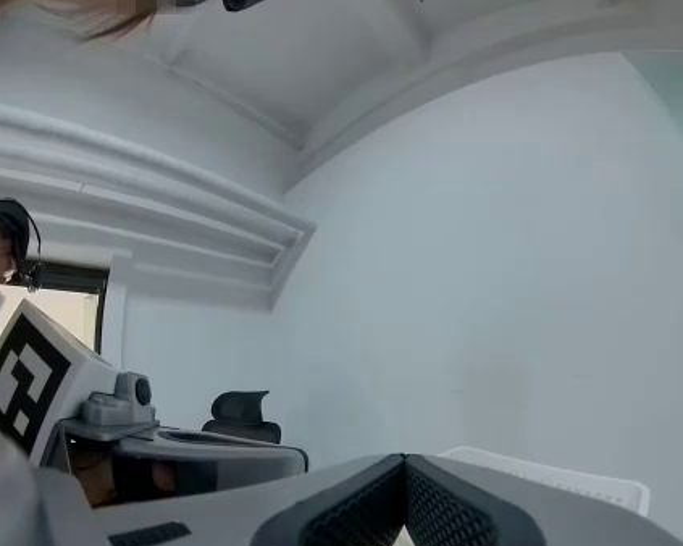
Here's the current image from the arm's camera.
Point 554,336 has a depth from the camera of 57.5 centimeters.
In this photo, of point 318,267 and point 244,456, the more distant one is point 318,267.
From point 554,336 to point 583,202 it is 50.4 centimeters.
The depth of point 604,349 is 44.9 centimeters.
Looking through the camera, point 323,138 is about 204.9 centimeters away.
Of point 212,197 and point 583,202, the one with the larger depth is point 212,197.
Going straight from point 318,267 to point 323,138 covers 122.5 centimeters.
